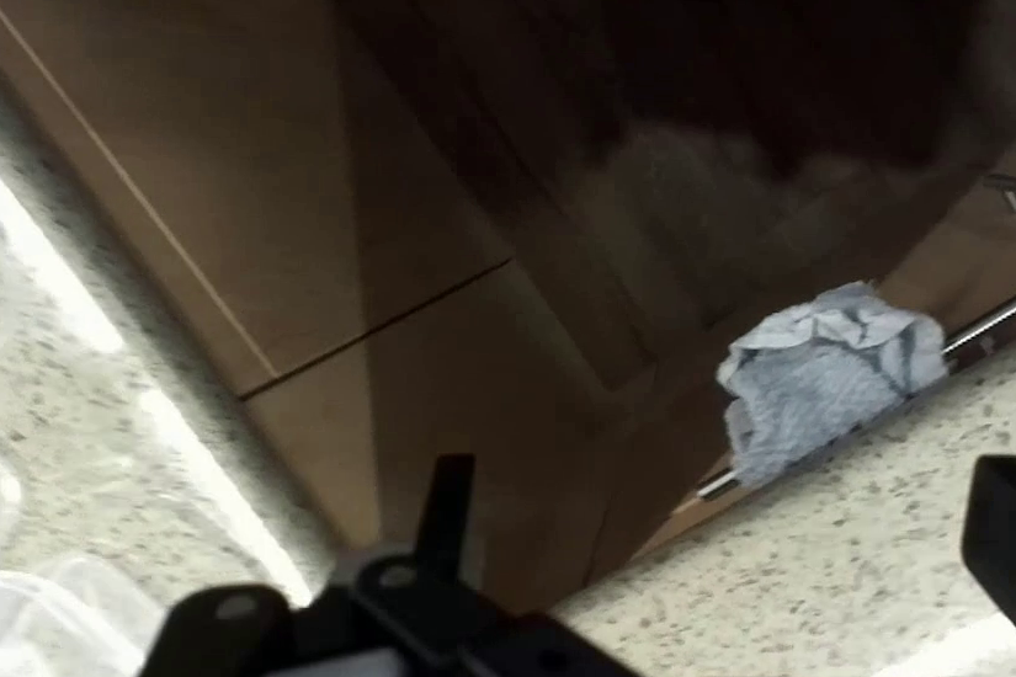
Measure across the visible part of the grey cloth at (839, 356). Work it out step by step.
Real span ≈ 12.4 cm
Edge pixels: (726, 423), (915, 312)
Apparent span = sqrt((915 - 726)^2 + (423 - 312)^2) = 219 px
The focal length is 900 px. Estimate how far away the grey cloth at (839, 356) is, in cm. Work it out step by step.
Distance = focal length * real span / apparent span = 900 * 12.4 / 219 = 51.0 cm
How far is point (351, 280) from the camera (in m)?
0.725
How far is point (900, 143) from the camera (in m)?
1.142
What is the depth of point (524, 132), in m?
1.221
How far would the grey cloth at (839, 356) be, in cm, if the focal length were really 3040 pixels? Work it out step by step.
Distance = focal length * real span / apparent span = 3040 * 12.4 / 219 = 172.1 cm
